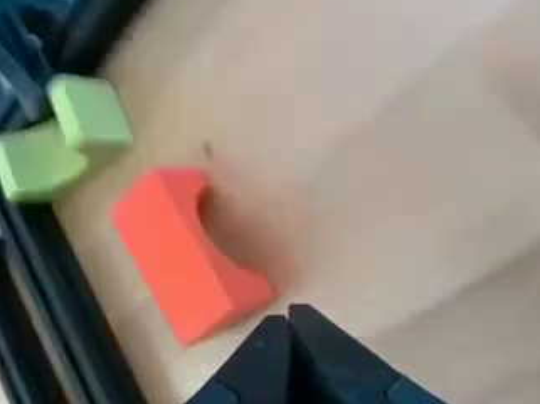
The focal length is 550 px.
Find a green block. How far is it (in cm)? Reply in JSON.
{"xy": [84, 100], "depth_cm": 23.3}
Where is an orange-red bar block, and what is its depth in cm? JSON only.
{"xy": [207, 292], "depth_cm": 20.0}
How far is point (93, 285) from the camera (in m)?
0.278
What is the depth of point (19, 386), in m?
0.290
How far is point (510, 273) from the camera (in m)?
0.164
